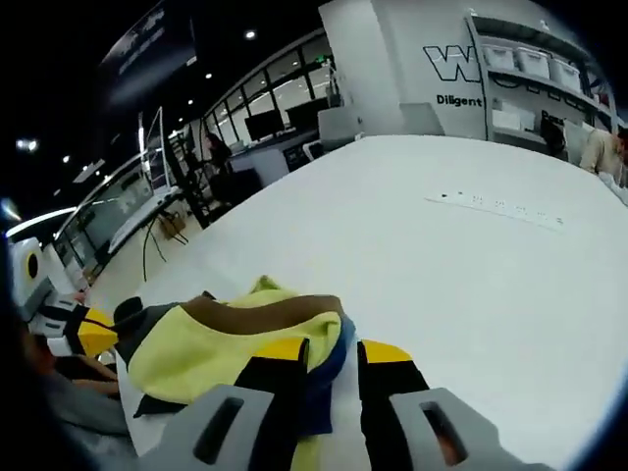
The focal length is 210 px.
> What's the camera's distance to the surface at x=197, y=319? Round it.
approximately 12 centimeters
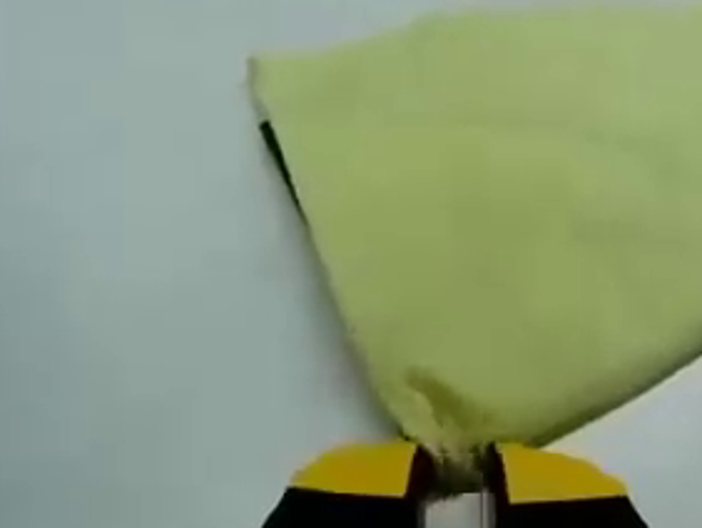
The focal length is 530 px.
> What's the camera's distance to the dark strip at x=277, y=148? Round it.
approximately 21 centimeters
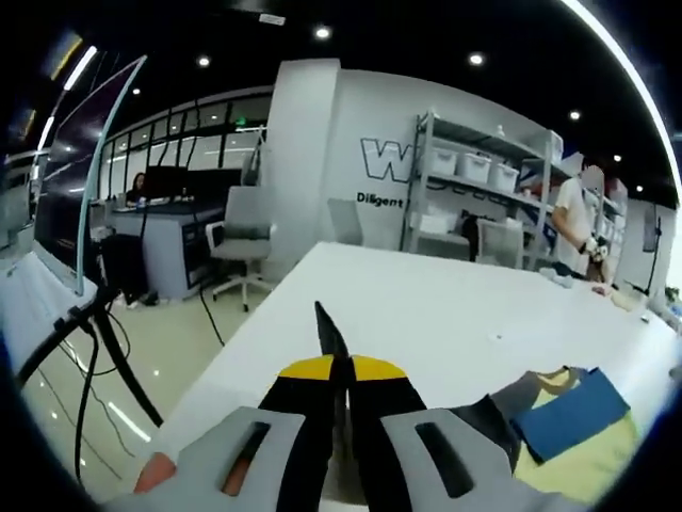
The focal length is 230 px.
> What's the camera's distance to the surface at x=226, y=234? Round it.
approximately 174 centimeters
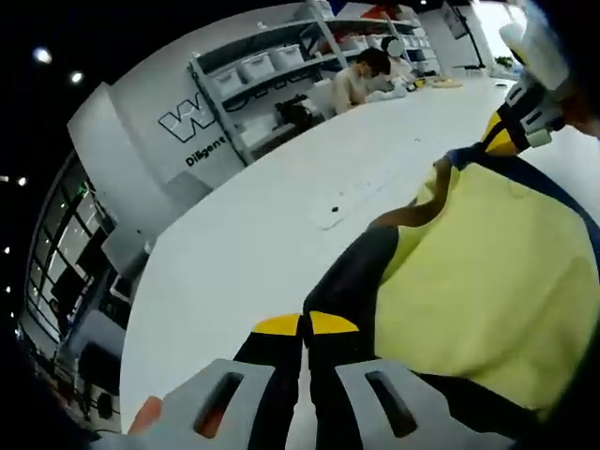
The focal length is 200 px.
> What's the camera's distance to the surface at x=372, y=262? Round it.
approximately 14 centimeters
